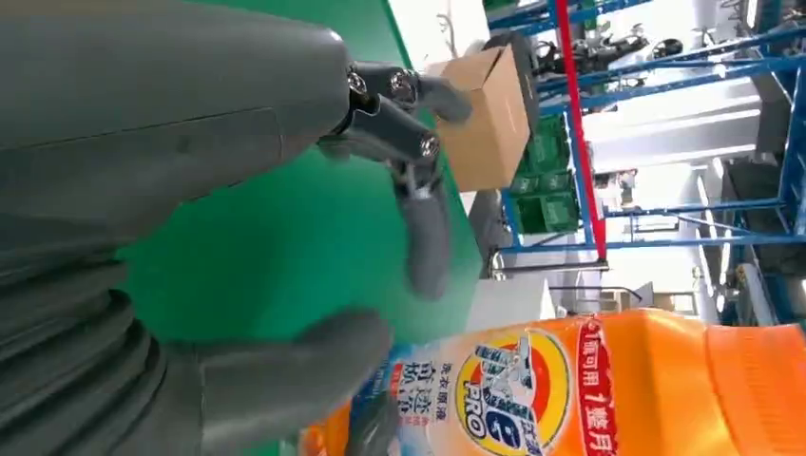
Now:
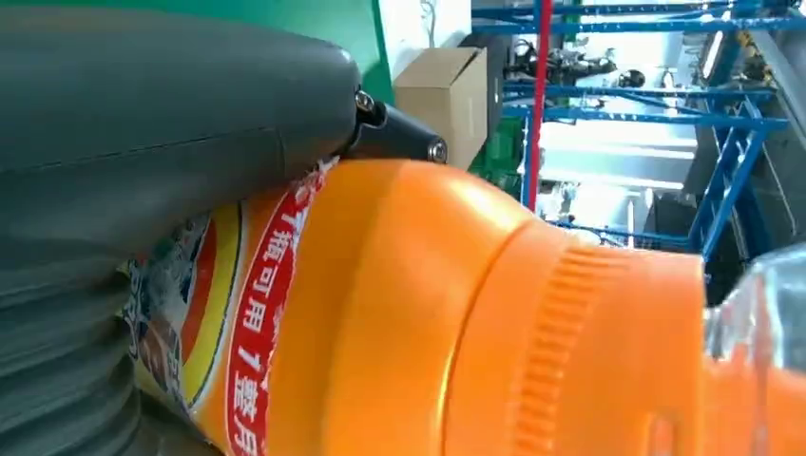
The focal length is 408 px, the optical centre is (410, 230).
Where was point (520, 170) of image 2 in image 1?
[570, 167]
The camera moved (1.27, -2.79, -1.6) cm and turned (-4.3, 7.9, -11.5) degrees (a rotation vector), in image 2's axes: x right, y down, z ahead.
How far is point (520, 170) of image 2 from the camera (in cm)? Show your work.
In image 1: (570, 167)
Lens distortion: small
Without the rotation = (570, 167) rotated by (4.3, -7.9, 11.5) degrees = (522, 166)
Shift in y = 166 - 170 = -4 px, too small to triangulate
Depth by eye ≈ 284.8 cm
